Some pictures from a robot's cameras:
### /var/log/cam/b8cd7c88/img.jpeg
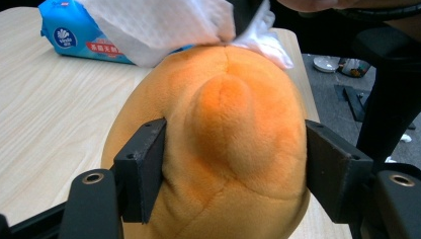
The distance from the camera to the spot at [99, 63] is 0.315 meters.
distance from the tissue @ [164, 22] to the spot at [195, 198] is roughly 0.076 meters
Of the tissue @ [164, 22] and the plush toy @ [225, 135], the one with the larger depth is the tissue.
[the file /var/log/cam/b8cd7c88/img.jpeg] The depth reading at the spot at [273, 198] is 0.076 meters.
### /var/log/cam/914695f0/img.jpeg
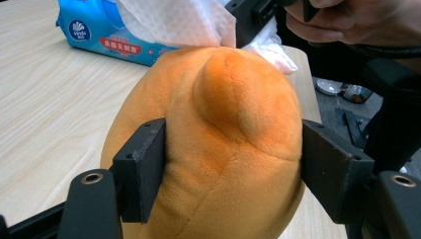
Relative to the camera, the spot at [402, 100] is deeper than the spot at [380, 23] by 0.094 meters.
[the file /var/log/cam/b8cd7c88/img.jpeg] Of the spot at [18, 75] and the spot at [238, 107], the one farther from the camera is the spot at [18, 75].
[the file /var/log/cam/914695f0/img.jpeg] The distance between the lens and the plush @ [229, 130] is 0.077 meters.
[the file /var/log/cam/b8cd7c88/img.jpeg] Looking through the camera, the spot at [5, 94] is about 0.262 meters away.
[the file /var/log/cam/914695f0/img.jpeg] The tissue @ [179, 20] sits 0.100 meters from the camera.
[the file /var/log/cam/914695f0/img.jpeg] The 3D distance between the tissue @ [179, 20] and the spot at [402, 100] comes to 0.318 meters.
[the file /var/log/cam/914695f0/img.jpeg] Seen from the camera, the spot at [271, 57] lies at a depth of 0.135 meters.
